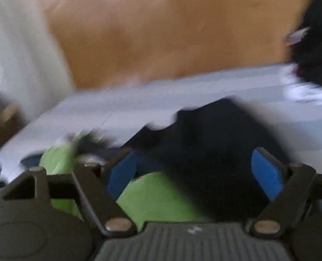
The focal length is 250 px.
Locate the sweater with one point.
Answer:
[215,142]

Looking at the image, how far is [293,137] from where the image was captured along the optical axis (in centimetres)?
31.0

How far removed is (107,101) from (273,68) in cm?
43.6

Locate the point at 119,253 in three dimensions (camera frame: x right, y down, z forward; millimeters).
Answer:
(-10, 28, 51)

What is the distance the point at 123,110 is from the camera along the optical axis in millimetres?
580

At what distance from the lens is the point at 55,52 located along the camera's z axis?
778mm

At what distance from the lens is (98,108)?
65.3cm

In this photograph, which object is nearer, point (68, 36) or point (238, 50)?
point (238, 50)

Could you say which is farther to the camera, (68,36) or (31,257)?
(68,36)

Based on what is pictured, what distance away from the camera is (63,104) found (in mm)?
828

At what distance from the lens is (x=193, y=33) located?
1.732 ft

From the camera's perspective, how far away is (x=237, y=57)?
20.39 inches

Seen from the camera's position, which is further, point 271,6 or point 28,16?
point 28,16

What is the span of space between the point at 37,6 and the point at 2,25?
200 mm

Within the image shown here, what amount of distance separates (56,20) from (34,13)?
130mm

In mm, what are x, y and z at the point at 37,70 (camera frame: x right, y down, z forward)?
(-492, -219, 874)

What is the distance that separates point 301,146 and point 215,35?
0.326 meters

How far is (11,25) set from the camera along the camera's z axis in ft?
2.508
